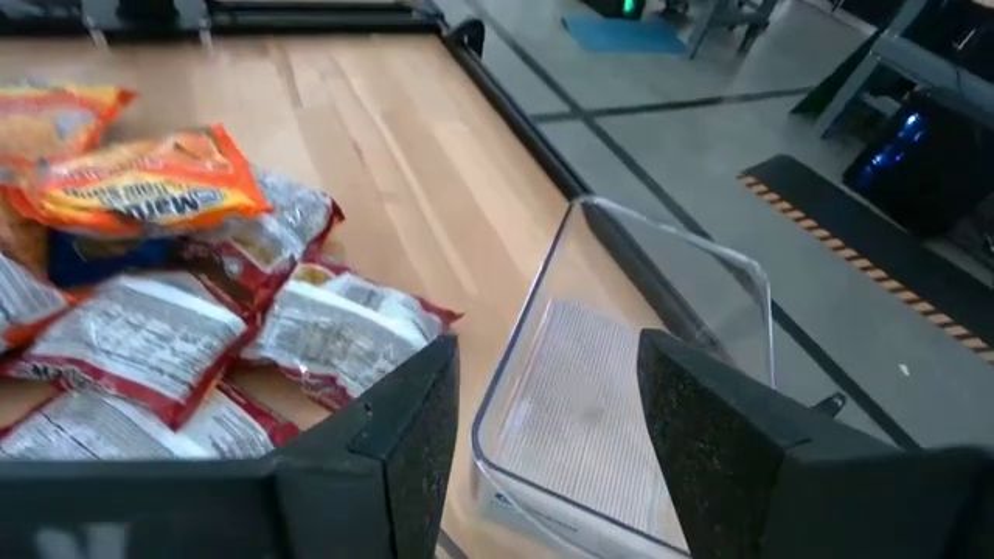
Would a small pan to the right move the red-and-white packet at (246, 253) closer to the edge of the picture?
1. yes
2. no
Answer: 1
Should an alarm that triggers when the red Maruchan packet at (347, 326) is right of the gripper in the camera view stay silent?
1. no
2. yes
Answer: 2
Panning which way, left or right, would be a mistake if you want the red-and-white packet at (246, 253) centred in the shot?
1. left
2. right
Answer: 2
